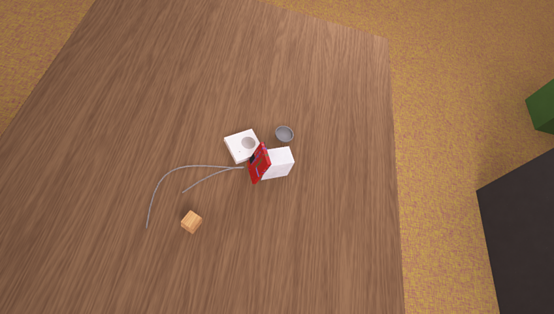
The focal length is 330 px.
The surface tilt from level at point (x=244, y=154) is 0 deg.
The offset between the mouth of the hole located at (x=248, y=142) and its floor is 0.5 inches.
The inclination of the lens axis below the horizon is 58 deg.
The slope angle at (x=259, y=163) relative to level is 78 deg.
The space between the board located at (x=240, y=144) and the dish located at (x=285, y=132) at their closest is 2.1 inches.
